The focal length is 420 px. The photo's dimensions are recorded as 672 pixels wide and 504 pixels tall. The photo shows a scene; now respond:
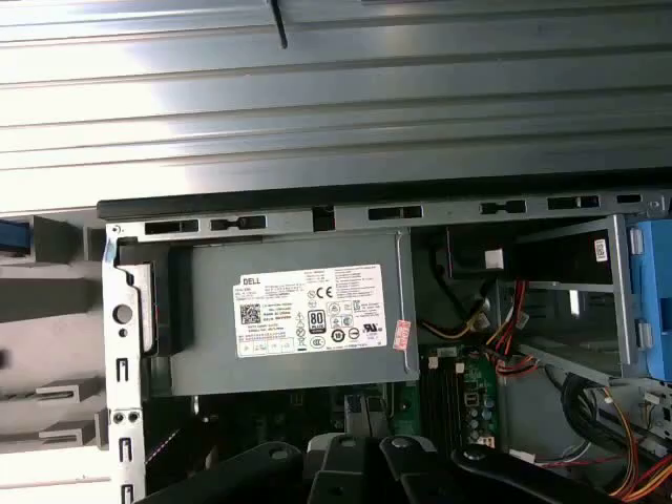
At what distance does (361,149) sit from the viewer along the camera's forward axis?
1.249ft

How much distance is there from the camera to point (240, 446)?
34.9 cm

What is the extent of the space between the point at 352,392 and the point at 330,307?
0.499ft

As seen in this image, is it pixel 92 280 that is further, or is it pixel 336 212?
pixel 92 280

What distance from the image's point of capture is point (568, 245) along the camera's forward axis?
0.262m

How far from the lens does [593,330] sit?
0.360 metres

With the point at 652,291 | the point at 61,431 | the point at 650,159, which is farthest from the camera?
the point at 650,159

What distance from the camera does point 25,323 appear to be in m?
0.363

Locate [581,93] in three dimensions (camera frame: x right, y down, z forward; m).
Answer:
(0.230, -0.153, 0.385)

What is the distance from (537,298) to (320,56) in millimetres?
293

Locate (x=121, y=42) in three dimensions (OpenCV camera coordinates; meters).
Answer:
(-0.200, -0.200, 0.382)

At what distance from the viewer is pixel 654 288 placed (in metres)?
0.206

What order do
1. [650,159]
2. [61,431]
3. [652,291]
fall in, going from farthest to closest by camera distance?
[650,159] > [61,431] > [652,291]

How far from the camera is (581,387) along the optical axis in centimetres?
30.4

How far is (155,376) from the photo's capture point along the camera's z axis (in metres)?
0.212

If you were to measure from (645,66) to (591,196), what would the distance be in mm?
278

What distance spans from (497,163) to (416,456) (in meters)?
0.337

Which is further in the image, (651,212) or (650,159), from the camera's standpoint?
(650,159)

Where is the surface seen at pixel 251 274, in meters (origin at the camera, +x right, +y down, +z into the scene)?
(-0.044, 0.009, 0.215)

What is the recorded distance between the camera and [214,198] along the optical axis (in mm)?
206

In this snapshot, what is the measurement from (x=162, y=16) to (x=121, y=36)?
4.2cm

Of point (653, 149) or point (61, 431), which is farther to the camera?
point (653, 149)

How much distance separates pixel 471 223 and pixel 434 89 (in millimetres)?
223
